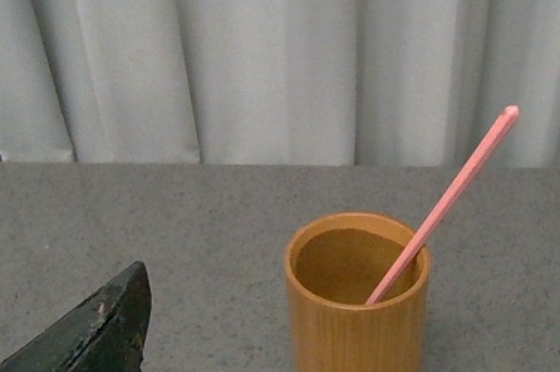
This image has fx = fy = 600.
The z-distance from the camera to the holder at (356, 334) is 31 centimetres.
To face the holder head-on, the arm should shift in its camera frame down.
